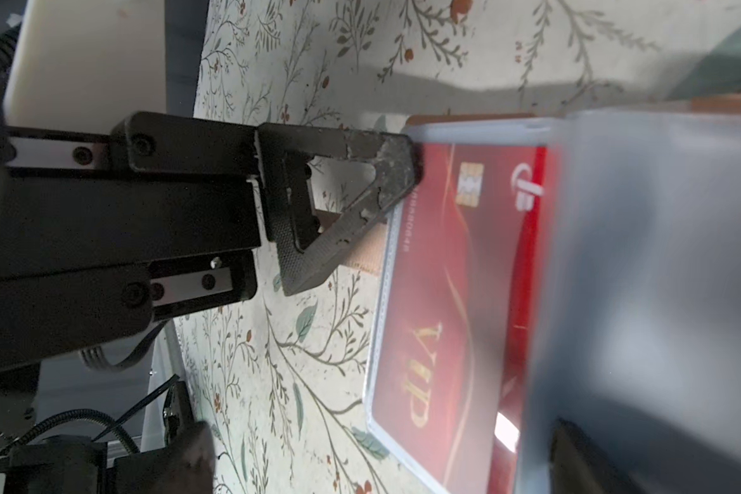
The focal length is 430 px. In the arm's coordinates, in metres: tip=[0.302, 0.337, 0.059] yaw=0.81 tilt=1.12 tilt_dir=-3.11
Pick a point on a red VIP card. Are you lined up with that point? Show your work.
Red VIP card: pixel (442, 305)
Going straight down, the gripper lands at: (465, 425)
Error right in the picture ≈ -0.005 m
Error up in the picture ≈ 0.028 m
Picture right, in the arm's axes = (cos(yaw), sin(yaw)) = (cos(0.81), sin(0.81)) = (0.689, 0.724)
Picture up, in the arm's axes = (-sin(yaw), cos(yaw)) = (-0.724, 0.689)
Move = error right * picture right + error up * picture up = -0.005 * (0.689, 0.724) + 0.028 * (-0.724, 0.689) = (-0.024, 0.016) m
Goal = tip + move = (0.302, 0.337) + (-0.024, 0.016) = (0.278, 0.353) m
Distance to move = sqrt((-0.024)^2 + 0.016^2) = 0.029 m
Lined up (within 0.02 m)? 0.029 >= 0.02, so no
